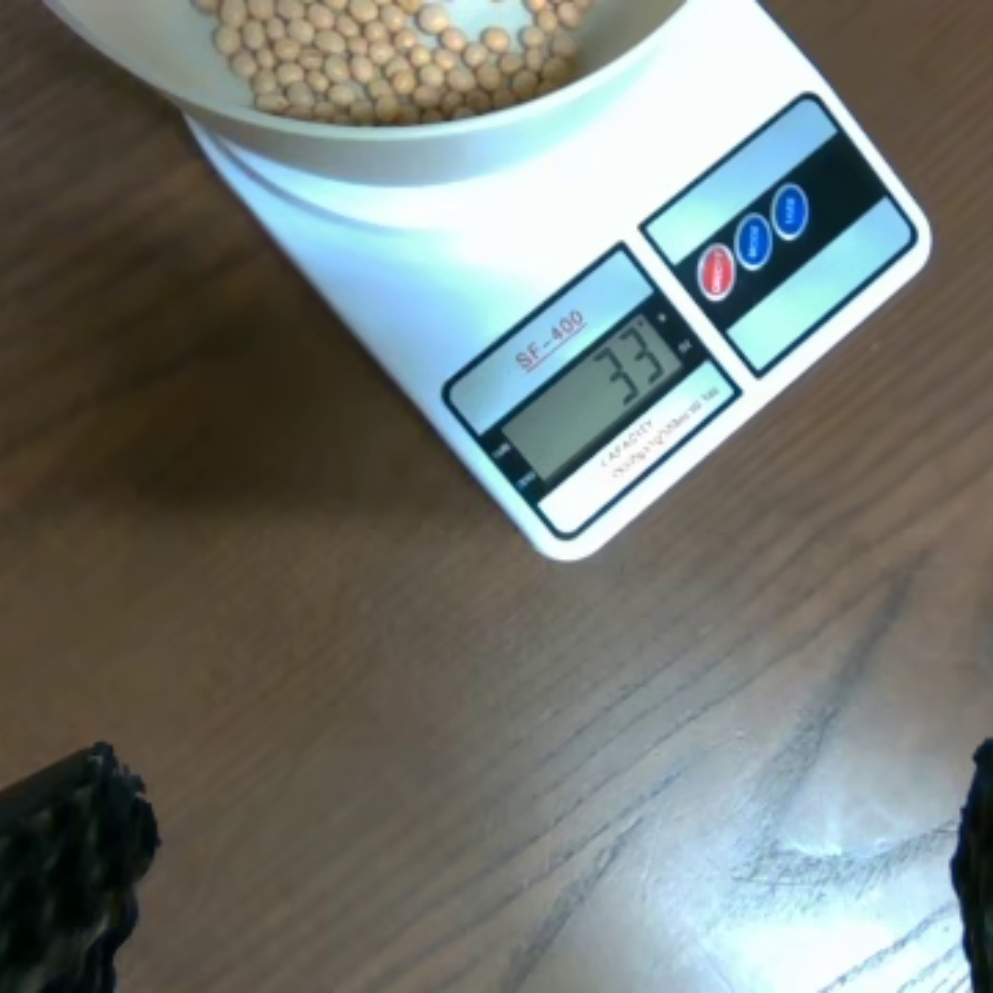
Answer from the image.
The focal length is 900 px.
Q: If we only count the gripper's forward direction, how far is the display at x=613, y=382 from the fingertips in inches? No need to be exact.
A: approximately 7 inches
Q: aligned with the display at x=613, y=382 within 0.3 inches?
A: no
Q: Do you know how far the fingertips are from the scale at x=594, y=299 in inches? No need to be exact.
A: approximately 7 inches
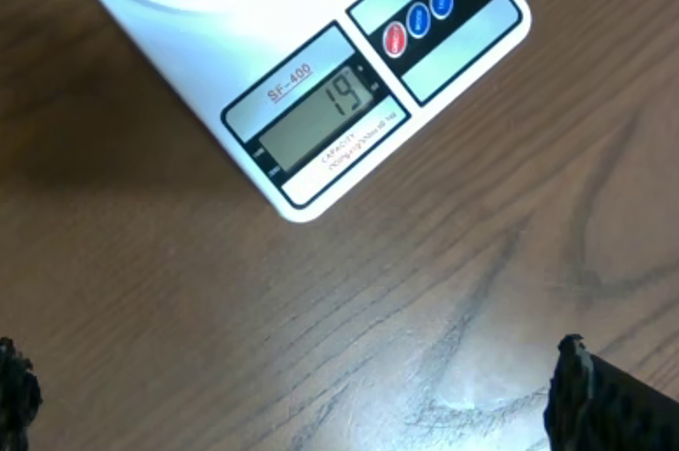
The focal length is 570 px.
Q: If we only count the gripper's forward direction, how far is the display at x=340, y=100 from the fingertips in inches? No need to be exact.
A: approximately 7 inches
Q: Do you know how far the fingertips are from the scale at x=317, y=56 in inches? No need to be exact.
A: approximately 7 inches
